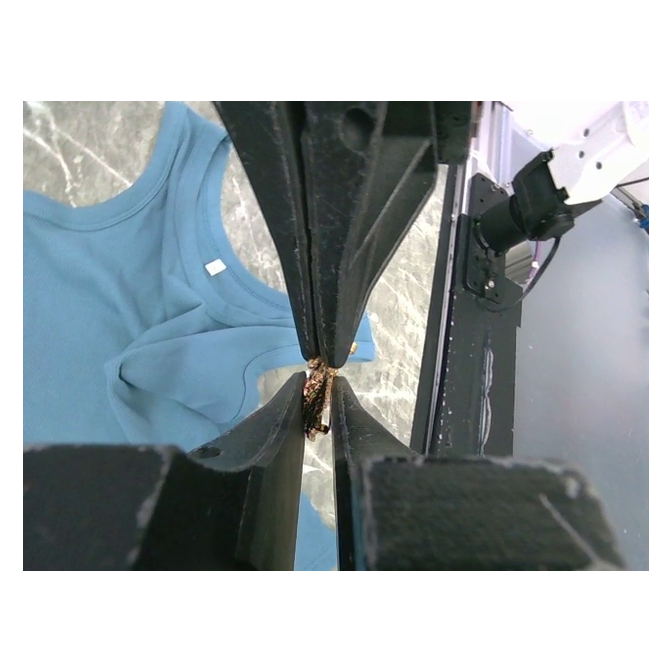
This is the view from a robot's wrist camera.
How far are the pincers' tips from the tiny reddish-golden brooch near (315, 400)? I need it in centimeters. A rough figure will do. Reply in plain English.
About 2 cm straight-line.
